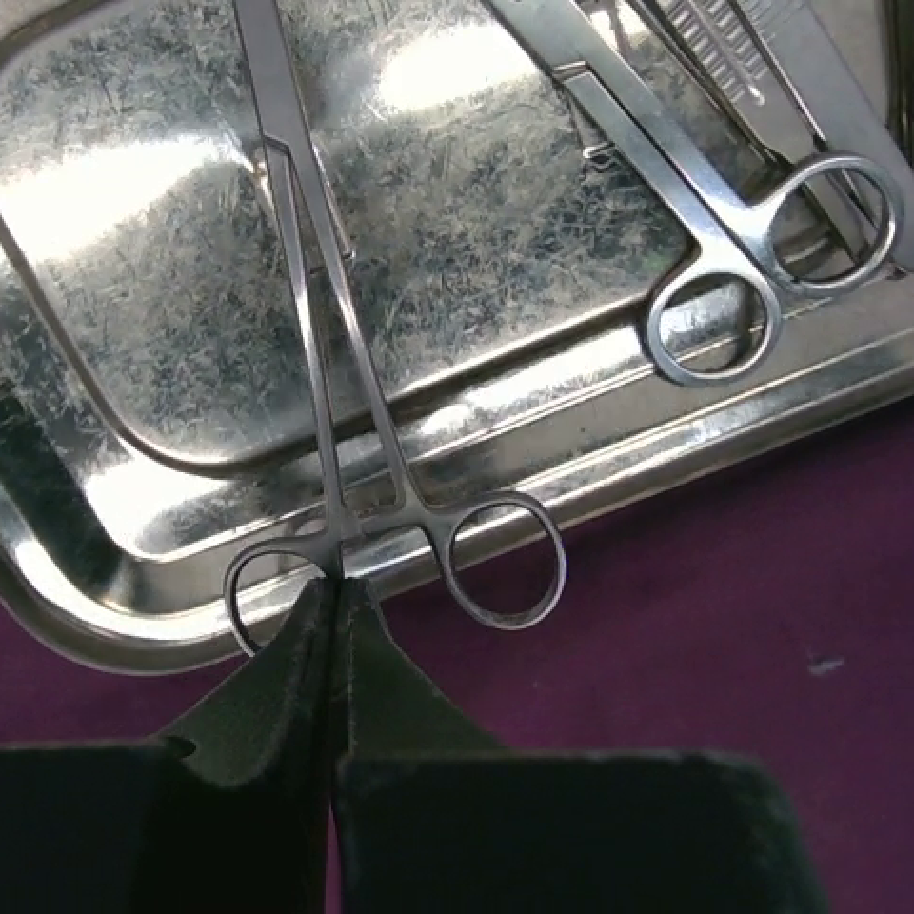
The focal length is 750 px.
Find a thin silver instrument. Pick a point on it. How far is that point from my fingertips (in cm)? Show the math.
Where the fingertips would meet: pixel (342, 586), depth ≈ 14.8 cm
Thin silver instrument: pixel (817, 75), depth ≈ 13.8 cm
Ahead = object depth − fingertip depth = 13.8 − 14.8 = -1.0 cm
Right of the fingertips ≈ 9.0 cm
Down from the fingertips ≈ -9.7 cm
Distance = √(ahead² + right² + down²) = √((-1.0)² + 9.0² + (-9.7)²) = 13.3 cm
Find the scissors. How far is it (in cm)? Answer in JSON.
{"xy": [292, 162], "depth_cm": 12.8}
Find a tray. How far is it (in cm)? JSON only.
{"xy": [21, 246], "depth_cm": 14.2}
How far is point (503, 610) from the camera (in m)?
0.168
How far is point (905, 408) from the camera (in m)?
0.163
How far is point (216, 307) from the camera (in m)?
0.149
